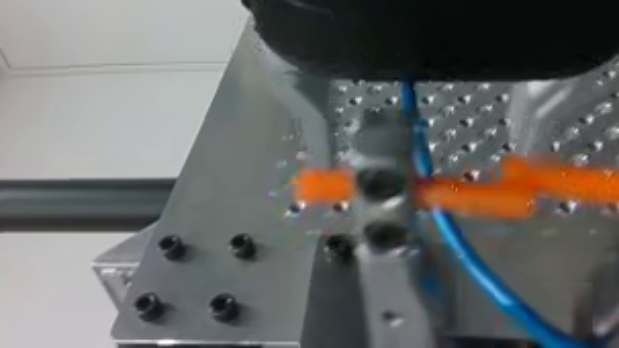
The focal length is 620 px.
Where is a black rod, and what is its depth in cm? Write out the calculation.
Pixel: (78, 205)
Edges: (56, 182), (57, 231)
Size in pixels = √((57 − 56)² + (231 − 182)²) = 49 px
True size ≈ 2.7 cm
Depth = focal length × true size / size in pixels = 620 × 2.7 / 49 = 34.2 cm
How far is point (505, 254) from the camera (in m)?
0.254
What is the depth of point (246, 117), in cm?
34.0
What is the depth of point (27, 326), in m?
1.133
